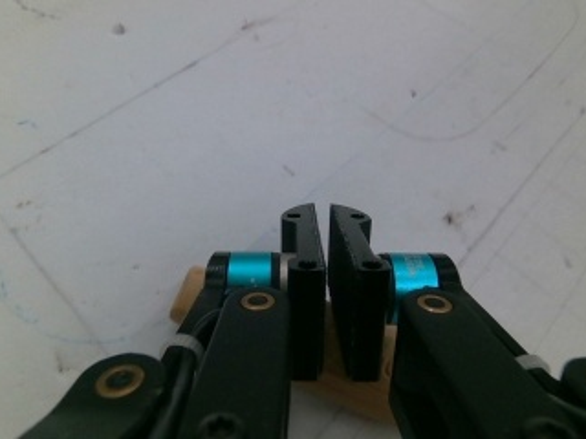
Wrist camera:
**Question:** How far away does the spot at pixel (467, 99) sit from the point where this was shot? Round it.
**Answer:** 0.16 meters

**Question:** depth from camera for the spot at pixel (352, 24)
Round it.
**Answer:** 0.18 meters

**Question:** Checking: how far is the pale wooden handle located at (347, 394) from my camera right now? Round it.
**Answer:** 0.09 meters

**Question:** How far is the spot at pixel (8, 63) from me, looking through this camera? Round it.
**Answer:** 0.15 meters

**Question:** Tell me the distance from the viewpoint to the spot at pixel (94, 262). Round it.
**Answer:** 0.12 meters

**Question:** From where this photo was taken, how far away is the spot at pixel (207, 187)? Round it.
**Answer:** 0.13 meters

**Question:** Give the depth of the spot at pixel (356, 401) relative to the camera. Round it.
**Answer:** 0.09 meters

